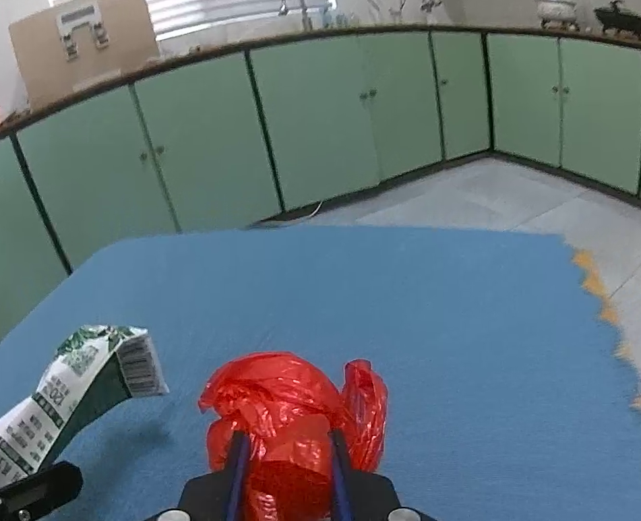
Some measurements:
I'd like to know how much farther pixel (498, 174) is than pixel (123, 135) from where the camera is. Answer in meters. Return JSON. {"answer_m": 0.71}
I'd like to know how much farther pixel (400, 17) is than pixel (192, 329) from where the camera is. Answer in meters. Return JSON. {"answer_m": 1.91}
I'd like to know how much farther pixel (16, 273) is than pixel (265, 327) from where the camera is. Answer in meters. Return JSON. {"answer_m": 0.91}
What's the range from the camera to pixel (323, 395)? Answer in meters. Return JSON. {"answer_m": 0.12}
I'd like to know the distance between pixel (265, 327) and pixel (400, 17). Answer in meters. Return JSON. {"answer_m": 2.53}
